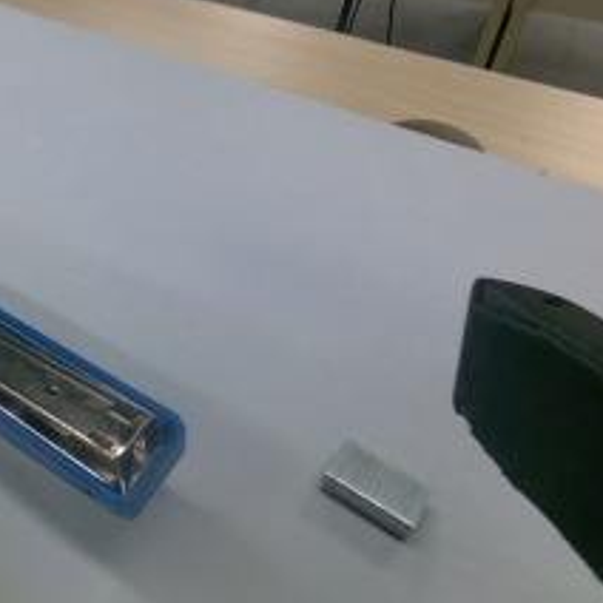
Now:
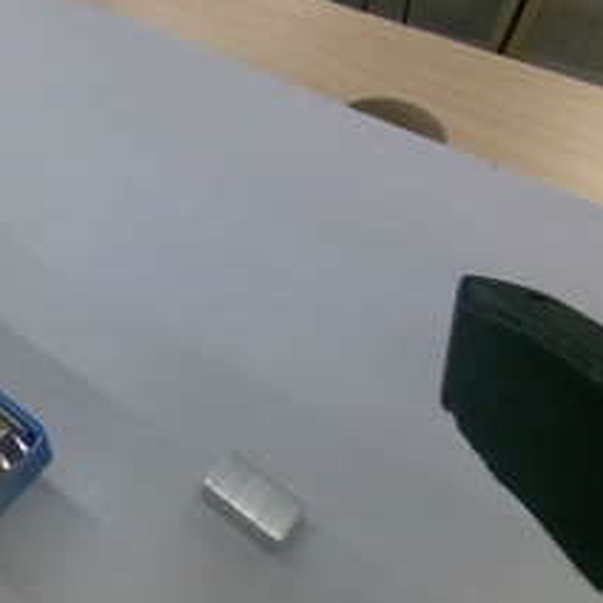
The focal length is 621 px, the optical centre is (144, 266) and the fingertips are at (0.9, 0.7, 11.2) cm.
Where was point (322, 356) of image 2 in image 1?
[416, 350]
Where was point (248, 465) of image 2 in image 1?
[368, 453]
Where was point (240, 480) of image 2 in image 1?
[363, 469]
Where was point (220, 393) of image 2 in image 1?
[323, 389]
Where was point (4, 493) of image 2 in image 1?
[148, 483]
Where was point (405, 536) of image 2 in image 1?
[531, 517]
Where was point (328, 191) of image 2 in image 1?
[389, 200]
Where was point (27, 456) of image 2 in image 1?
[163, 448]
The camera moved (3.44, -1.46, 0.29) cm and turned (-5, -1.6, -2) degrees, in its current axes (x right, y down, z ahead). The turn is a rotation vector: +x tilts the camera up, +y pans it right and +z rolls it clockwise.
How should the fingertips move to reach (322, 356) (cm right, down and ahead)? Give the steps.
Same point in image 1: (416, 350)
Lens distortion: small
Without the rotation = (416, 350) rotated by (5, 1.6, 2) degrees = (432, 306)
Parallax in x = 432 - 322 = 110 px
Pixels from centre = 432 - 144 = 288 px
Depth = (focal length · move right - pixels from centre · move ahead) / parallax = (621 · 3.44 - 288 · 0.29) / 110 = (2136.24 - 83.52) / 110 = 2052.72 / 110 = 18.7 cm
Right of the camera = (x - centre x) · depth / focal length = (322 - 144) · 18.7 / 621 = 5.4 cm
Down from the camera = (y - centre y) · depth / focal length = (356 - 266) · 18.7 / 621 = 2.7 cm
Offset = (right, down, depth) - fingertips = (5.4, 2.7, 18.7) - (0.9, 0.7, 11.2) = (4.5, 2.0, 7.5) cm
Would closing now pinch that exact spot? no
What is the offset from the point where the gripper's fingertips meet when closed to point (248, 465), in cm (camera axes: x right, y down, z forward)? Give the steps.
Same point in image 1: (368, 453)
Lens distortion: small
Without the rotation = (368, 453) rotated by (5, 1.6, 2) degrees = (377, 405)
Parallax in x = 377 - 248 = 129 px
Pixels from centre = 377 - 144 = 233 px
Depth = (focal length · move right - pixels from centre · move ahead) / parallax = (621 · 3.44 - 233 · 0.29) / 129 = (2136.24 - 67.57) / 129 = 2068.67 / 129 = 16.0 cm
Right of the camera = (x - centre x) · depth / focal length = (248 - 144) · 16.0 / 621 = 2.7 cm
Down from the camera = (y - centre y) · depth / focal length = (465 - 266) · 16.0 / 621 = 5.1 cm
Offset = (right, down, depth) - fingertips = (2.7, 5.1, 16.0) - (0.9, 0.7, 11.2) = (1.8, 4.4, 4.8) cm
Would closing now pinch that exact spot? no
